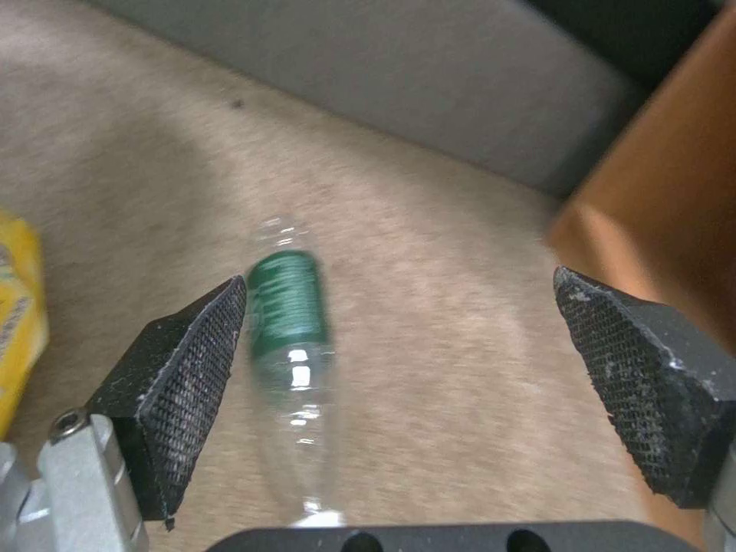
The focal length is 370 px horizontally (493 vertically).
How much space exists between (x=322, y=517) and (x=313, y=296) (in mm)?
118

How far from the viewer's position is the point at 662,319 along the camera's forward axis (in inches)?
3.52

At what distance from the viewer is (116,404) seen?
7.2 centimetres

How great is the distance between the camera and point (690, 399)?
0.245 ft

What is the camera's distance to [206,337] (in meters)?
0.10

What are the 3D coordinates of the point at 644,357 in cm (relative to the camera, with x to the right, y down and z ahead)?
(6.5, 1.4, 8.6)

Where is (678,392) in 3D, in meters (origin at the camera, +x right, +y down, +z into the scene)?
(0.066, 0.019, 0.077)

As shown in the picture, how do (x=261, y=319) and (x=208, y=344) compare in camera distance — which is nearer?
(x=208, y=344)

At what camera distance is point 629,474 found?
0.42 meters

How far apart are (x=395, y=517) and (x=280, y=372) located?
12.6 cm

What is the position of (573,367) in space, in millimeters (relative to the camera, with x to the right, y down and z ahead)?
(259, 86, 463)

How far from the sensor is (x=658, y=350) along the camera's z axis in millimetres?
82

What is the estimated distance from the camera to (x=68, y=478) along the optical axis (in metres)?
0.06

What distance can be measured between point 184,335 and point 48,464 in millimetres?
30

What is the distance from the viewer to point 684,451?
7.7cm

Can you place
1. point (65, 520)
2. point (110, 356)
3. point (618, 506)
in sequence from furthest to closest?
point (618, 506) → point (110, 356) → point (65, 520)

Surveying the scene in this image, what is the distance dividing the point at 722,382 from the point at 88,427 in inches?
4.80

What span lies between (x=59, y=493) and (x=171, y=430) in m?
0.02

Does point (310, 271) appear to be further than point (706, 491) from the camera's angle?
Yes

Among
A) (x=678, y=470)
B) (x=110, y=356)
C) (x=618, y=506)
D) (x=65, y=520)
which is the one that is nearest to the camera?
(x=65, y=520)

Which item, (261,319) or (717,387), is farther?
(261,319)

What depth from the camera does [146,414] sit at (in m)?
0.07
